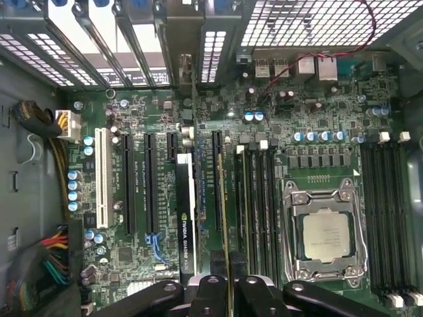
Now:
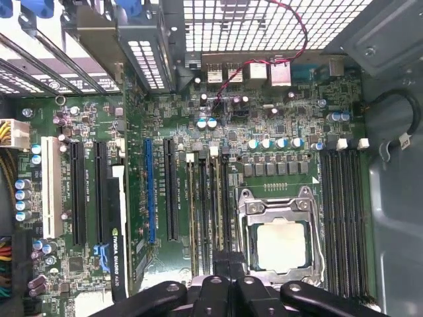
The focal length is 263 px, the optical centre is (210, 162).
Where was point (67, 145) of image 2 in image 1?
[118, 137]
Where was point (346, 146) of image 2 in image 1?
[388, 139]
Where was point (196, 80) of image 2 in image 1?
[244, 74]
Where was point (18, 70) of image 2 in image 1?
[85, 62]
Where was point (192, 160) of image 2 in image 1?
[242, 152]
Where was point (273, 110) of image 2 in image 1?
[318, 104]
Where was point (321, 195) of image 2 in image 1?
[362, 187]
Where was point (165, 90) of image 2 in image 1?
[213, 85]
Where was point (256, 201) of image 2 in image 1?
[301, 192]
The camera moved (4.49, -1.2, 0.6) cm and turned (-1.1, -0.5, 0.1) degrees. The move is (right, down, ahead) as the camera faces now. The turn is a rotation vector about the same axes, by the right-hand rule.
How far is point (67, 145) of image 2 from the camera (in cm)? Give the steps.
In image 1: (118, 137)
Lens distortion: small
With the camera's turn undone = (118, 137) rotated by (1.1, 0.5, -0.1) degrees = (120, 132)
Disparity in x = 120 - 67 = 53 px
Pixels from centre = 120 - 210 = -90 px
Depth = (focal length × move right - pixels from centre × move ahead) / disparity = (263 × 4.49 - (-90) × 0.6) / 53 = (1180.87 - (-54)) / 53 = 1234.87 / 53 = 23.3 cm
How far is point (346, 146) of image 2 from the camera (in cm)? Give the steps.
In image 1: (388, 139)
Lens distortion: small
With the camera's turn undone = (388, 139) rotated by (1.1, 0.5, -0.1) degrees = (392, 133)
Disparity in x = 392 - 346 = 46 px
Pixels from centre = 392 - 210 = 182 px
Depth = (focal length × move right - pixels from centre × move ahead) / disparity = (263 × 4.49 - 182 × 0.6) / 46 = (1180.87 - 109.2) / 46 = 1071.67 / 46 = 23.3 cm
